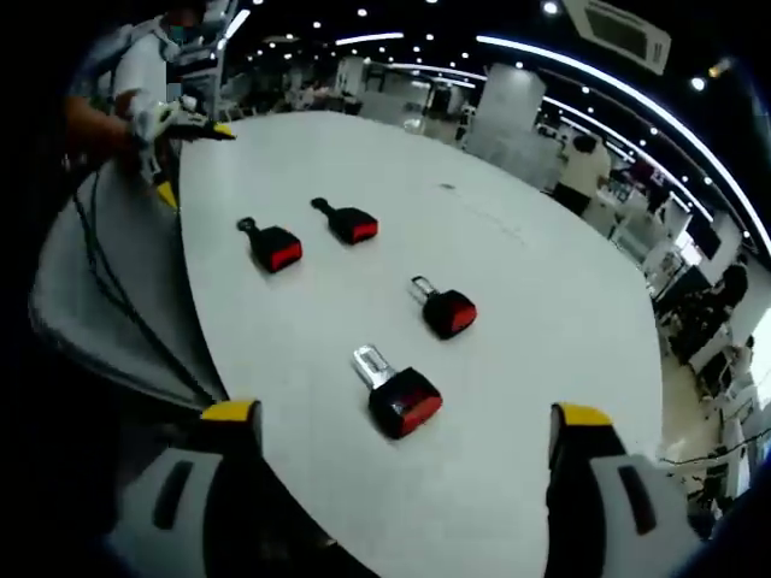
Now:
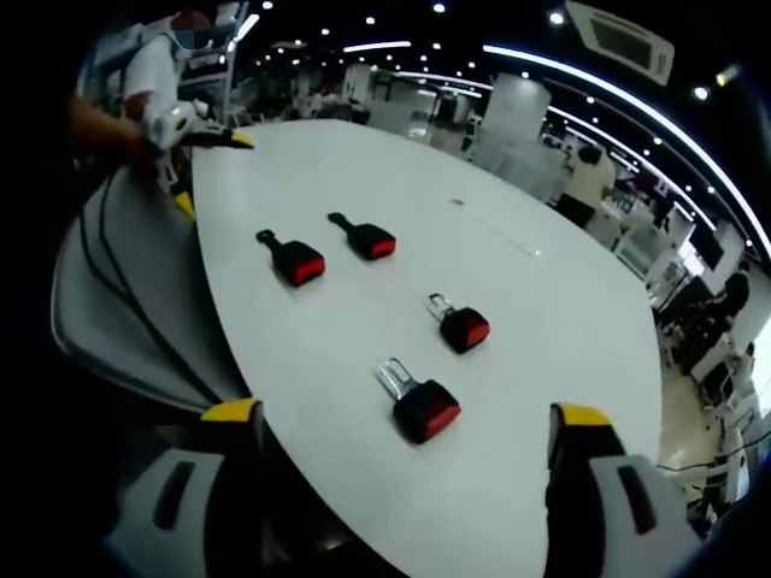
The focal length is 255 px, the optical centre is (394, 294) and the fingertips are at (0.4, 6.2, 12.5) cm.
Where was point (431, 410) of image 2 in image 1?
[410, 400]
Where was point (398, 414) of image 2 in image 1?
[373, 406]
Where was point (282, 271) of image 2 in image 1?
[259, 257]
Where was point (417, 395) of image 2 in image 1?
[394, 385]
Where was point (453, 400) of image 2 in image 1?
[434, 390]
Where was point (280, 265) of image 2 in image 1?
[257, 251]
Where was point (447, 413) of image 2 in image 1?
[427, 405]
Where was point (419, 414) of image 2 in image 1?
[396, 406]
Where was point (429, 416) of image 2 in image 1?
[407, 407]
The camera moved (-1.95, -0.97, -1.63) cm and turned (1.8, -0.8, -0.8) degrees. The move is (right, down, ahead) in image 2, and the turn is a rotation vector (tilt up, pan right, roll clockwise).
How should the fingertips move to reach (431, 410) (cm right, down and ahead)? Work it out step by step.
Same point in image 1: (410, 400)
Lens distortion: too large to triangulate
Depth by eye ≈ 20.6 cm
Right of the camera ≈ 3.3 cm
Down from the camera ≈ 10.1 cm
Offset = (right, down, depth) − fingertips = (3.3, 10.1, 20.6) − (0.4, 6.2, 12.5) = (2.9, 3.9, 8.1) cm
Between the fingers? no
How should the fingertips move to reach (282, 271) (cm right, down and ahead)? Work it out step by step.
Same point in image 1: (259, 257)
Lens distortion: too large to triangulate
Depth by eye ≈ 31.5 cm
Right of the camera ≈ -14.8 cm
Down from the camera ≈ -3.1 cm
Offset = (right, down, depth) − fingertips = (-14.8, -3.1, 31.5) − (0.4, 6.2, 12.5) = (-15.2, -9.3, 19.0) cm
Between the fingers? no
